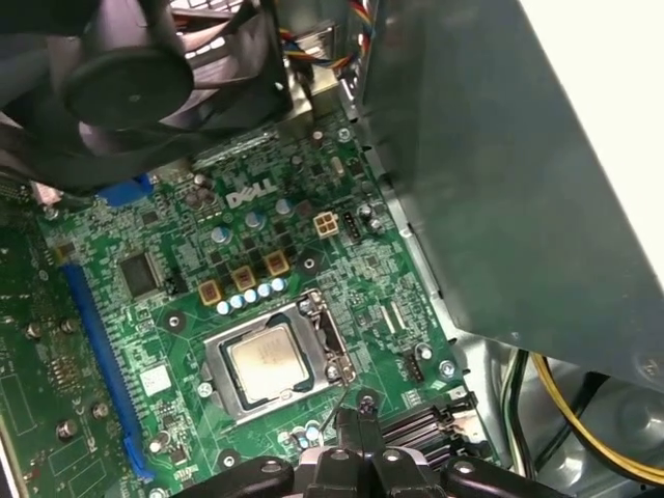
Please tell me the depth of the spot at pixel (587, 109) as seen from the camera. (Unit: centimetres) Roughly is fine. approximately 7 cm
Does the spot at pixel (320, 402) lie farther from the camera than the black fan at (144, 74)? yep
Where in the image do you see the cpu, and how far from the camera (in centimetres)? (272, 357), 20 cm
What's the z-distance of the spot at pixel (170, 175) from the camera? (Unit: centimetres) Roughly is fine. approximately 22 cm
